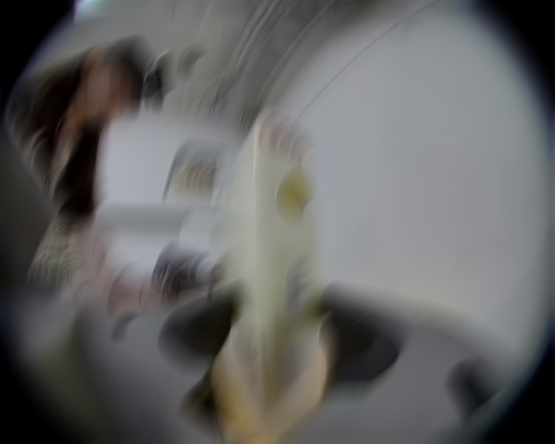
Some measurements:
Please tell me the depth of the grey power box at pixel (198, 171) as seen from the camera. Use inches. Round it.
about 45 inches
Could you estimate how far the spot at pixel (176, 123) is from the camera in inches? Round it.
about 43 inches
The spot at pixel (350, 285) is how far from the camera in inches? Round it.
about 21 inches
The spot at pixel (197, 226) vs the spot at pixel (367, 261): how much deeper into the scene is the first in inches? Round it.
about 22 inches
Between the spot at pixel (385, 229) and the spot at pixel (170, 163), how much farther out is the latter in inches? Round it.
about 23 inches
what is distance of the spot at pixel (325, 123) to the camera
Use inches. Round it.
about 27 inches
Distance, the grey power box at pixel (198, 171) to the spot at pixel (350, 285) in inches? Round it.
about 60 inches
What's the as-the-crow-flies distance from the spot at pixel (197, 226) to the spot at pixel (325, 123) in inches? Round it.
about 49 inches
